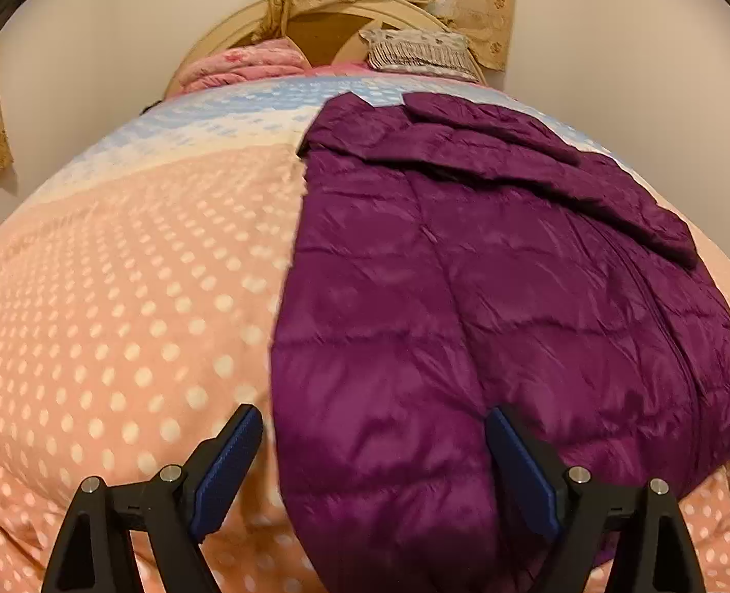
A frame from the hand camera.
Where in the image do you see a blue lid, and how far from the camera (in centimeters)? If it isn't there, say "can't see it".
can't see it
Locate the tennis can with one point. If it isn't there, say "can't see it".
can't see it
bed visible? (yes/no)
Yes.
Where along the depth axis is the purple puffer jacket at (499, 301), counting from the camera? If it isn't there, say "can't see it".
14.8 cm.
